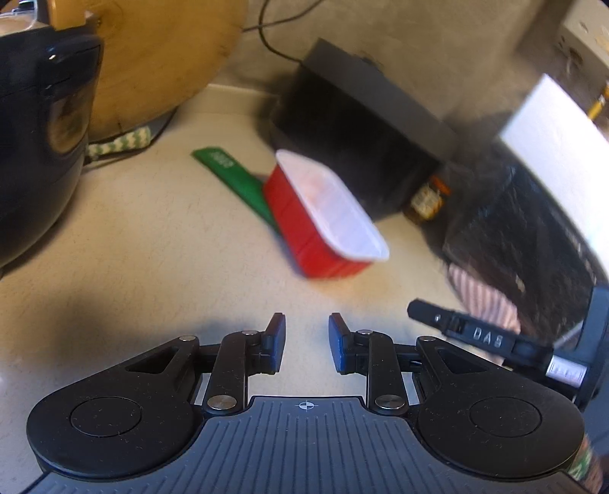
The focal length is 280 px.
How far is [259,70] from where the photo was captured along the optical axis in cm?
51.2

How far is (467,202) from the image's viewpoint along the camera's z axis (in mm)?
516

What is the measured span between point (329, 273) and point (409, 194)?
25.4 centimetres

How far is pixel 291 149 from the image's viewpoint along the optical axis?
0.48 metres

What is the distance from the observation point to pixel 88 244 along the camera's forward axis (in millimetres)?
202

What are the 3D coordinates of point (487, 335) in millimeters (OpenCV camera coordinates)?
(131, 62, 169)

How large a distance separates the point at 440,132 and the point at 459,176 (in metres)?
0.30

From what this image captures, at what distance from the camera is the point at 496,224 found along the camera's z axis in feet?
1.48

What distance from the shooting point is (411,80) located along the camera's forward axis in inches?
22.91

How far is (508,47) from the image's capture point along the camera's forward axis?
1.505 feet

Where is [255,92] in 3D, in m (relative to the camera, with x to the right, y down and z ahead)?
(-0.110, -0.344, 0.545)

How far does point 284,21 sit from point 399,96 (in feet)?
1.02

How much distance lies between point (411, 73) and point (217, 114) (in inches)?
18.72

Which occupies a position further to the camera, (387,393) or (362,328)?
(362,328)

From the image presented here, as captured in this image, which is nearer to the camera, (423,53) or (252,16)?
(252,16)

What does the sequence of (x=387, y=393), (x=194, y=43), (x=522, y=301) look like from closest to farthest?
(x=387, y=393) < (x=194, y=43) < (x=522, y=301)

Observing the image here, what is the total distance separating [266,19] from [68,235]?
497 mm

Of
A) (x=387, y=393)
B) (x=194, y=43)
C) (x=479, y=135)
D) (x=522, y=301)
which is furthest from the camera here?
(x=479, y=135)

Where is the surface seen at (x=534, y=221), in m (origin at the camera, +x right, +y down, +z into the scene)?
(0.423, -0.054, 0.399)

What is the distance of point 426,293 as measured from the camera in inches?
17.36

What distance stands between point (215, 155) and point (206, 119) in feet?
0.50

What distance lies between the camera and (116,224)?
0.23 meters
